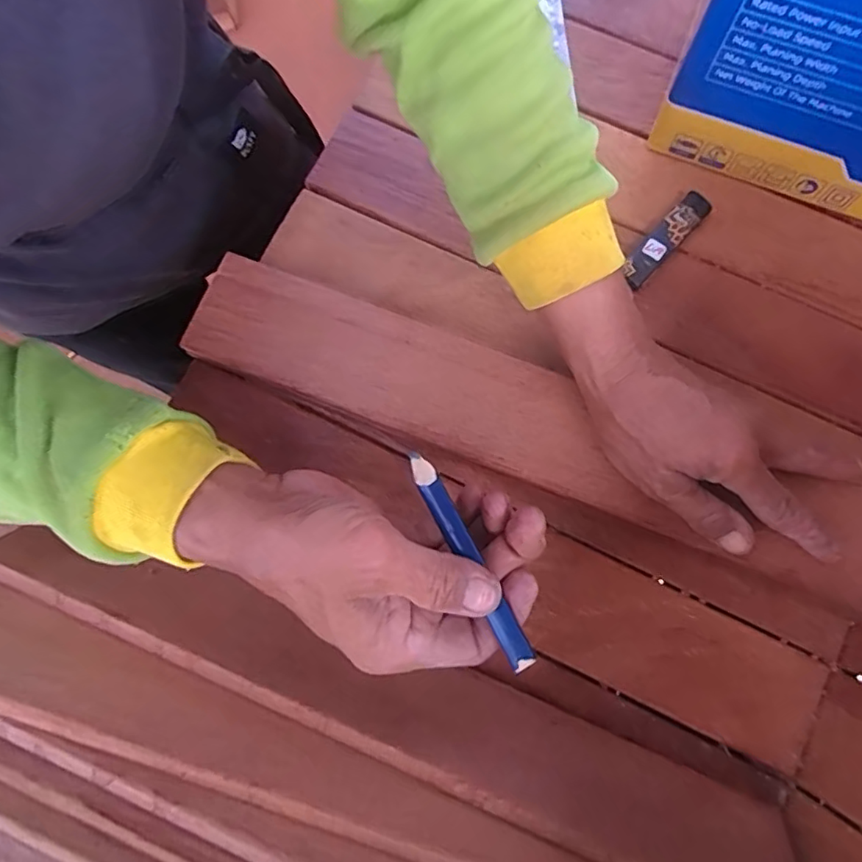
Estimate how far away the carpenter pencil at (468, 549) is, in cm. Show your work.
Opposite edges: (413, 453), (527, 668)
True span across the line of sight ≈ 10.7 cm
Span in pixels = √((527 − 413)² + (668 − 453)²) = 243 px
Focal length ≈ 560 px
Distance = focal length × true span / span in pixels = 560 × 10.7 / 243 = 24.7 cm
